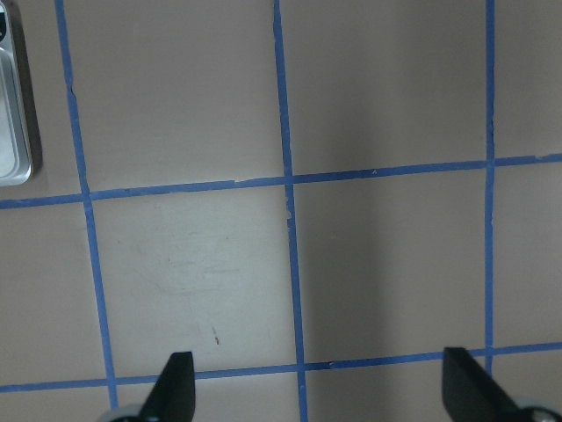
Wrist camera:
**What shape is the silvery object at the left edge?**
The part in view is long and flat with rounded corners.

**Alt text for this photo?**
A view down past dark gripper tips at a grey-beige surface marked with a grid of blue lines.

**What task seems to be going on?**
No clear task is visible, as the gripper is just open over a mostly empty surface.

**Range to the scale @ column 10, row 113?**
17.1in

